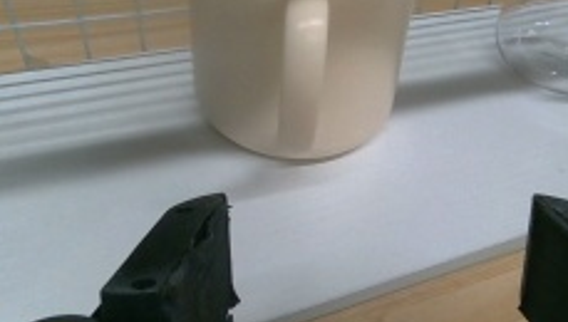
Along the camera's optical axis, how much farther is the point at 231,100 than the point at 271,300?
About 1.1 inches.
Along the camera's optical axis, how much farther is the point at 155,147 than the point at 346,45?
About 1.5 inches.
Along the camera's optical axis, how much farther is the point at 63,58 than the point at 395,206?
About 3.0 inches.
